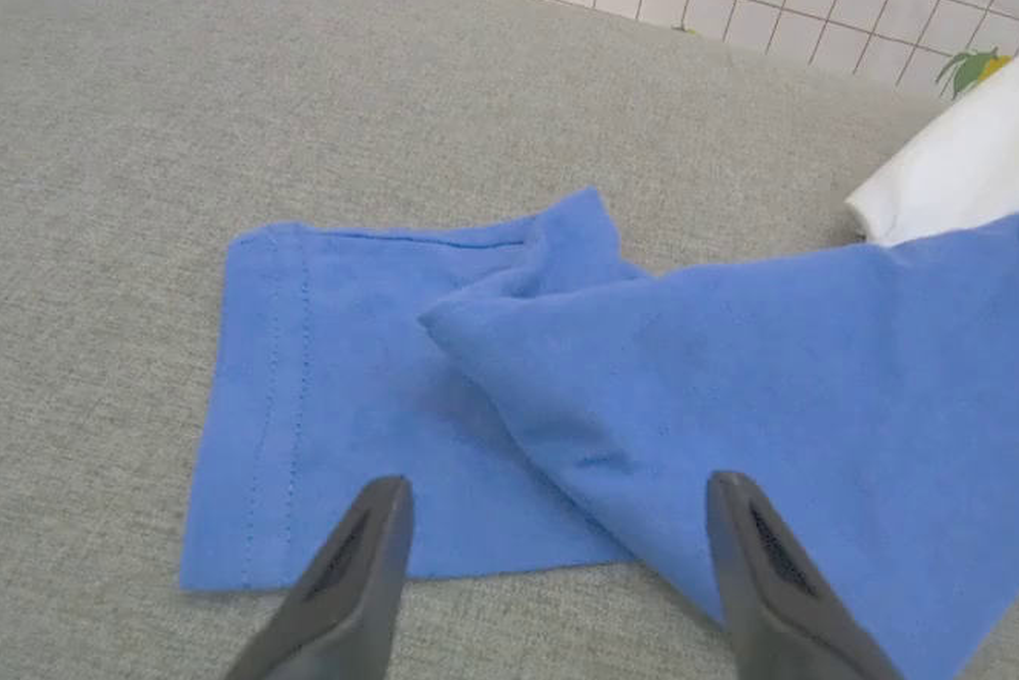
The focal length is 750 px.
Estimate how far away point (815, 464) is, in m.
0.17
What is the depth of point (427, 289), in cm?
19.8
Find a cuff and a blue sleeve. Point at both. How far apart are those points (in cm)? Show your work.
Cuff: pixel (257, 396), depth ≈ 17.2 cm
Blue sleeve: pixel (783, 366), depth ≈ 17.4 cm
Gap across the image ≈ 12.2 cm
Depth gap = 17.4 − 17.2 = 0.2 cm
Total distance = √(gap across the image² + depth gap²) = √(12.2² + 0.2²) = 12.2 cm
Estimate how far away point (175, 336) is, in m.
0.18
